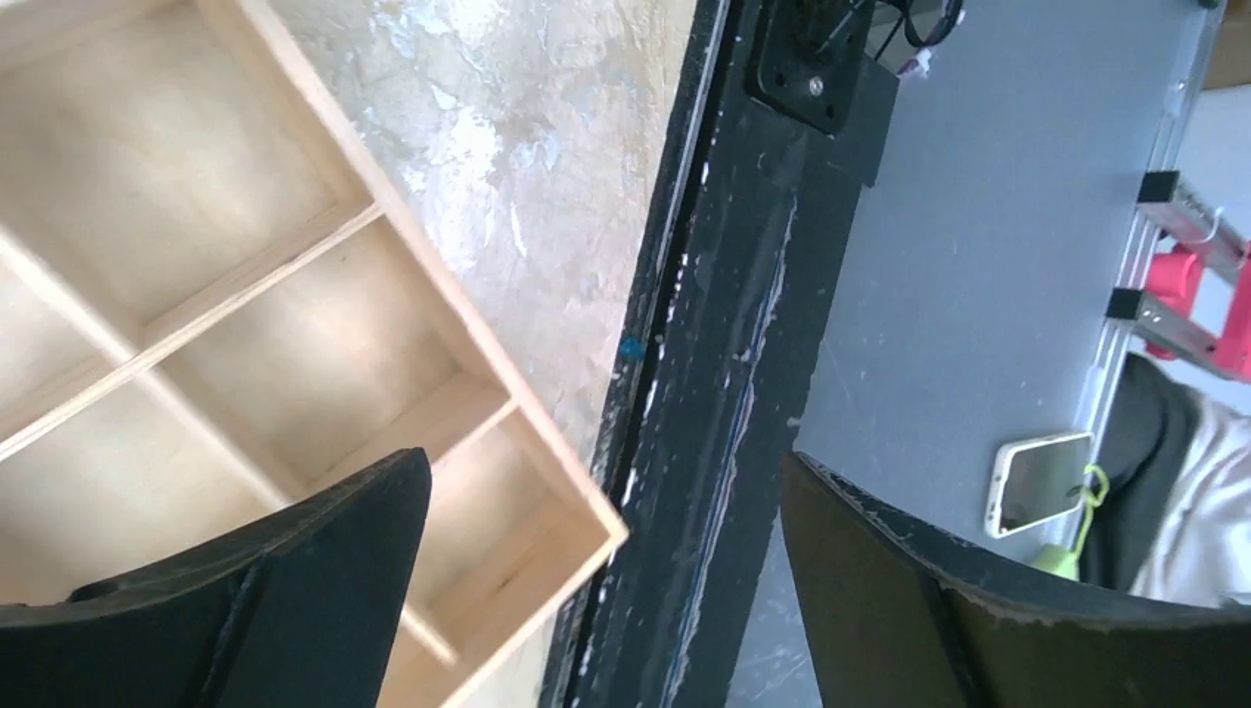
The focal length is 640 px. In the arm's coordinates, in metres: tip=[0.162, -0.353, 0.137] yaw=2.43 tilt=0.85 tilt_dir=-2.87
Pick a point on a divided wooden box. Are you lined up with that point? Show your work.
Divided wooden box: at (250, 342)
Going straight down, the gripper lands at: (438, 371)
Error right in the picture ≈ -0.065 m
Error up in the picture ≈ 0.016 m
Picture right, in the arm's axes = (cos(yaw), sin(yaw)) = (cos(2.43), sin(2.43)) = (-0.757, 0.653)
Picture up, in the arm's axes = (-sin(yaw), cos(yaw)) = (-0.653, -0.757)
Move = error right × picture right + error up × picture up = -0.065 × (-0.757, 0.653) + 0.016 × (-0.653, -0.757) = (0.039, -0.055) m
Goal = tip + move = (0.162, -0.353) + (0.039, -0.055) = (0.201, -0.408) m
Length of the move = √(0.039² + (-0.055)²) = 0.067 m
Lined up (within 0.02 m)? 0.067 ≥ 0.02, so no
